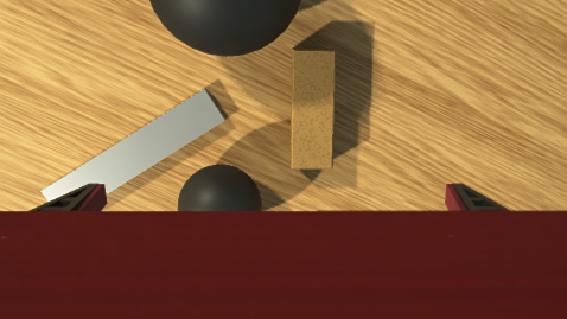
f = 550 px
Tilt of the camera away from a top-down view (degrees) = 13°
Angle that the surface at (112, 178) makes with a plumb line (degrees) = 90°
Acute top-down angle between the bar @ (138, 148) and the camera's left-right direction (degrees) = 32°
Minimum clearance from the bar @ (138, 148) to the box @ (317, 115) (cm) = 3.3 centimeters
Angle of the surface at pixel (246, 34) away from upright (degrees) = 39°
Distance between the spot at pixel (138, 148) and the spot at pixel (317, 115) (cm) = 9.0 centimeters
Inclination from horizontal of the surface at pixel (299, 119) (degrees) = 2°
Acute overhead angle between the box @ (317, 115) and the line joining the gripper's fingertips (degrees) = 89°
